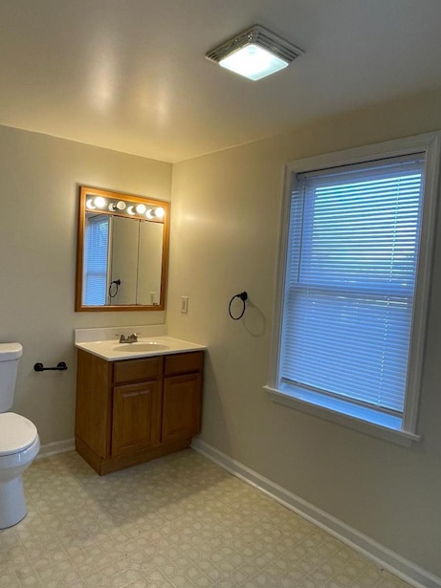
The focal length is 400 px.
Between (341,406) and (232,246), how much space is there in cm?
125

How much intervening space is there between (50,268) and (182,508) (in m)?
1.79

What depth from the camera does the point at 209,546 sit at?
6.62 ft

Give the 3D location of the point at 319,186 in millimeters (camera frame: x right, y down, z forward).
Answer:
(560, -614, 2327)

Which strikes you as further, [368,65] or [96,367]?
[96,367]

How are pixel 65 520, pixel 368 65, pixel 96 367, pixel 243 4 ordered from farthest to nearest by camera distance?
pixel 96 367 > pixel 65 520 > pixel 368 65 > pixel 243 4

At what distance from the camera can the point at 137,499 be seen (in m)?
2.36

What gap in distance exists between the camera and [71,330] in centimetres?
287

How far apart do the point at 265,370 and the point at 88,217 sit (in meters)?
1.66

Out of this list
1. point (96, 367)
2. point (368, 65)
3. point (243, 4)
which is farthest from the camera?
point (96, 367)

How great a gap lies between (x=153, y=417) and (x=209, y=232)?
4.56 ft

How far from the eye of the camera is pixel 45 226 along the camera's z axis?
269 cm

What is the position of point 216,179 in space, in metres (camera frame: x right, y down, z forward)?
(-0.03, -0.83, 2.90)

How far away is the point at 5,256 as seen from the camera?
100 inches

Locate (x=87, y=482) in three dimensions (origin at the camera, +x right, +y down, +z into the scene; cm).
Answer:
(-86, 122, 250)

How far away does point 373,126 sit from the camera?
6.76ft

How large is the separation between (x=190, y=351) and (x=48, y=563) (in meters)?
1.50

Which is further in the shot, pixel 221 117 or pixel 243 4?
pixel 221 117

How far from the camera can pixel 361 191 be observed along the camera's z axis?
215 cm

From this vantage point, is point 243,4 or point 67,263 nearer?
point 243,4

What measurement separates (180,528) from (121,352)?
1.12 metres

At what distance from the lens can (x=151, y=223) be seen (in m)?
3.21

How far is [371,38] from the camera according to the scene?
147 cm
